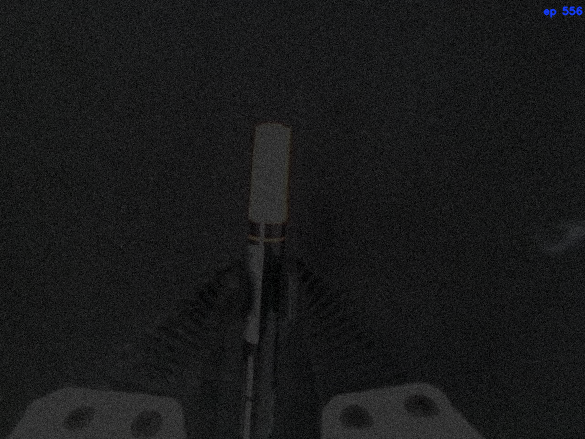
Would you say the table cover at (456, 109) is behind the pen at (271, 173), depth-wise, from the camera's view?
yes
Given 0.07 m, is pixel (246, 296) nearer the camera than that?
no
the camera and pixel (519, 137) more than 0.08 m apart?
yes
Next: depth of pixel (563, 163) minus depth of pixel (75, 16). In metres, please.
My estimate is 0.025 m.
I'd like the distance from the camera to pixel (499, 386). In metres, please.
That's 0.175 m.
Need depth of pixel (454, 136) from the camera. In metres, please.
Estimated at 0.163 m.
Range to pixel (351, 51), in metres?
Its depth is about 0.156 m.
